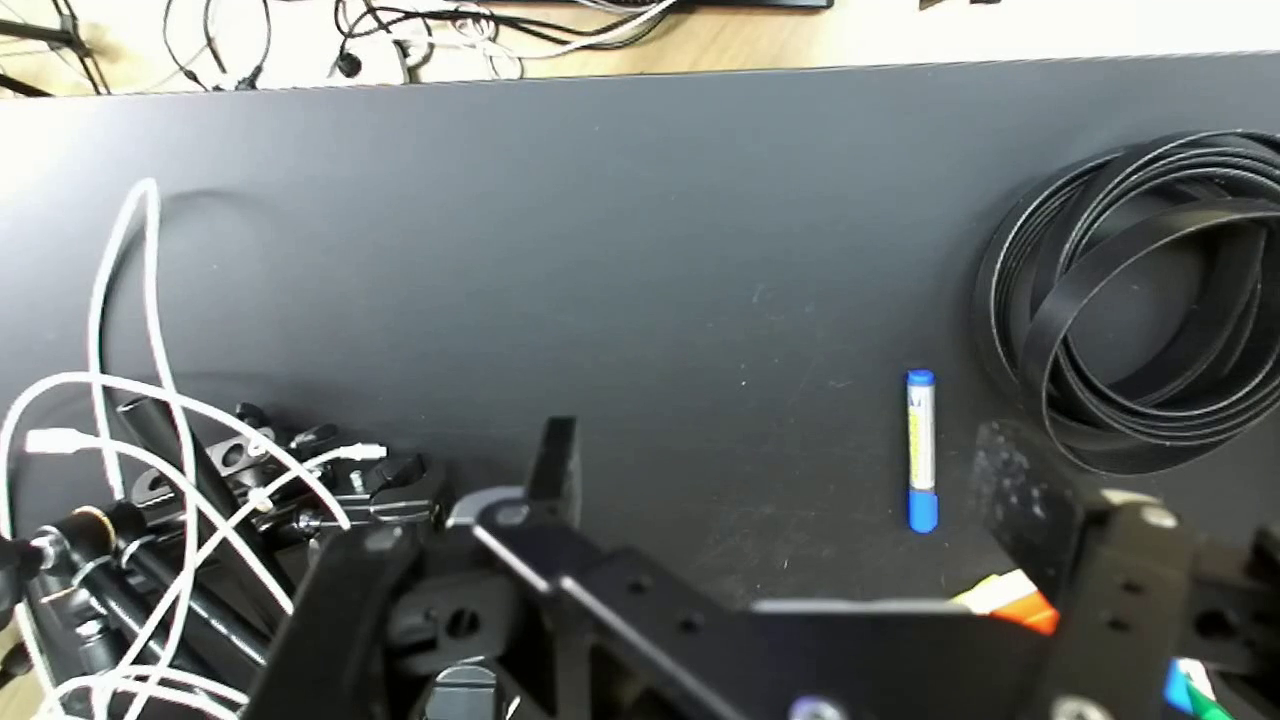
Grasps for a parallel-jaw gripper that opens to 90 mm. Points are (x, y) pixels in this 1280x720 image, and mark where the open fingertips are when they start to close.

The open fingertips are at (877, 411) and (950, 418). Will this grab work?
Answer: Yes

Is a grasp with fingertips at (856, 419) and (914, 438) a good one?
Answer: No

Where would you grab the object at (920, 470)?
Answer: [[893, 453], [939, 447]]

